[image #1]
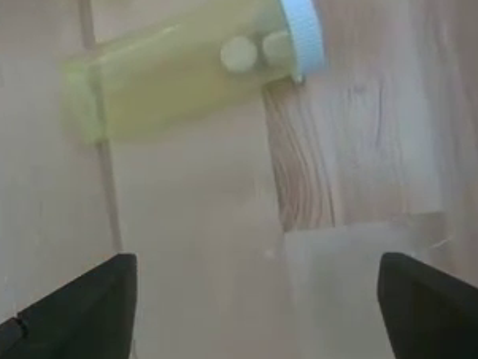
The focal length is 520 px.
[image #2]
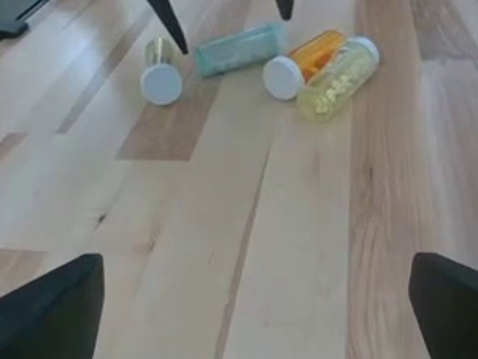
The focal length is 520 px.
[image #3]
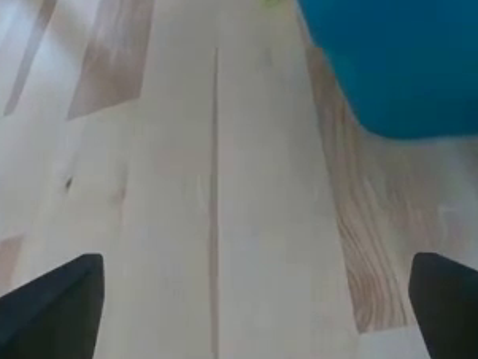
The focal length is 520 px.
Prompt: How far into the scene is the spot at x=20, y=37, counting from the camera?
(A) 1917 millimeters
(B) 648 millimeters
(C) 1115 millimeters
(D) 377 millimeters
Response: (D)

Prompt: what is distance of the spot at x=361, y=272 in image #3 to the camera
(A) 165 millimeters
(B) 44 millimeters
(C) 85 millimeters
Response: (A)

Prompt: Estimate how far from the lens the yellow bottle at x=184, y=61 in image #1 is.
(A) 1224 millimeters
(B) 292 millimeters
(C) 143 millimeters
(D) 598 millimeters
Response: (C)

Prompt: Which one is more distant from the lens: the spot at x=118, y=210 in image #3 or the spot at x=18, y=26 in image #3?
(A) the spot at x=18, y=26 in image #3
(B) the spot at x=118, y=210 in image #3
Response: (A)

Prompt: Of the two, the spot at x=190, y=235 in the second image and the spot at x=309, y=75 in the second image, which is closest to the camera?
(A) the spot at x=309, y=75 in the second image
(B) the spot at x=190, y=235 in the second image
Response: (B)

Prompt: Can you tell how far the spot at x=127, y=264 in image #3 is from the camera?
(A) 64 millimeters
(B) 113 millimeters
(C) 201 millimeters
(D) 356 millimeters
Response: (C)

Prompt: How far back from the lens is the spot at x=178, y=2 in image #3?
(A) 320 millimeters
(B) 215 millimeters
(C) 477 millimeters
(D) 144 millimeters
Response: (A)

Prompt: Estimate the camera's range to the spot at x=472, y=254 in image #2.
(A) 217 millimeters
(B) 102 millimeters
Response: (A)

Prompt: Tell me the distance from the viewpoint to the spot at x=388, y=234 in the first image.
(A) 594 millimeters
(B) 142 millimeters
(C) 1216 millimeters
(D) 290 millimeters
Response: (B)

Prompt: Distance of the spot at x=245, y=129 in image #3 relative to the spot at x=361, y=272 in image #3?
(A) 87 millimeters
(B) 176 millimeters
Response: (A)

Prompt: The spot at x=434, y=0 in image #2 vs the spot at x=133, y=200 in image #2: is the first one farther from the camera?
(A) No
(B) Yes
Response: (B)

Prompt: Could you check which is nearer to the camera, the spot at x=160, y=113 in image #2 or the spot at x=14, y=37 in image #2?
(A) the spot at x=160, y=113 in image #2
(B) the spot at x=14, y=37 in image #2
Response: (A)

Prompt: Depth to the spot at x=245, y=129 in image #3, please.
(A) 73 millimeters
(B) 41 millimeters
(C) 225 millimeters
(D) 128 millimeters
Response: (C)

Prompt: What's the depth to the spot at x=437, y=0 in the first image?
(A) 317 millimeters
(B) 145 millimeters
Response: (B)

